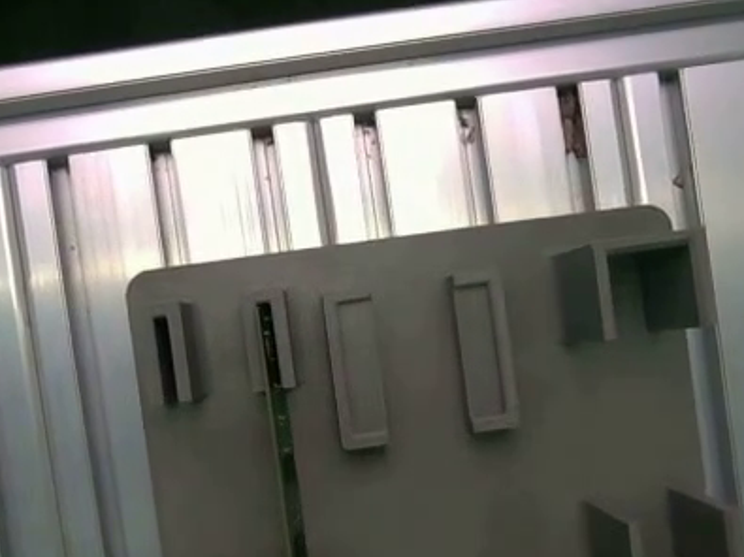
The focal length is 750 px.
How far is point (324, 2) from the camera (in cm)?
108.9
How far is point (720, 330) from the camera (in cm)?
28.9
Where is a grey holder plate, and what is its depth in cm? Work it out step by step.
Location: (460, 433)
Edge pixels: (164, 545), (702, 473)
Span in the image = √((702 - 164)² + (545 - 473)²) = 543 px
Actual span ≈ 20.6 cm
Distance from the camera = focal length · actual span / span in the image = 750 · 20.6 / 543 = 28.5 cm
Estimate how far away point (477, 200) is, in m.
0.289
